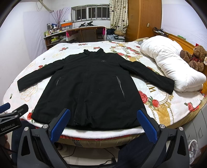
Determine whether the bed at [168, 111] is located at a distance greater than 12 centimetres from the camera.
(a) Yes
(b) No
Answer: (a) Yes
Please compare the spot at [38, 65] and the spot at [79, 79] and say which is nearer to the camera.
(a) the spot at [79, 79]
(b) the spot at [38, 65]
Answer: (a) the spot at [79, 79]
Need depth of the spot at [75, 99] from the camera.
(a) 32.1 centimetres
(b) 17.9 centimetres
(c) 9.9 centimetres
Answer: (a) 32.1 centimetres
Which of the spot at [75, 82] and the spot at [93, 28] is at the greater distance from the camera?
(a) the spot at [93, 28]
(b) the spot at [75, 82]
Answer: (a) the spot at [93, 28]
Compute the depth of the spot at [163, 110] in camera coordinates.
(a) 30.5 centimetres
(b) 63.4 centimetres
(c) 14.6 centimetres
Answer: (a) 30.5 centimetres
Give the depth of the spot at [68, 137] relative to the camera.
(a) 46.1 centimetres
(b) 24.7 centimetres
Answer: (b) 24.7 centimetres
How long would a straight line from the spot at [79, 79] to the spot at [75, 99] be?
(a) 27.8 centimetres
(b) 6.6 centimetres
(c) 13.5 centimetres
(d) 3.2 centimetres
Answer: (c) 13.5 centimetres
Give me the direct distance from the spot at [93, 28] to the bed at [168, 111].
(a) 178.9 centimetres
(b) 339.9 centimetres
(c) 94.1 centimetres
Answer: (a) 178.9 centimetres
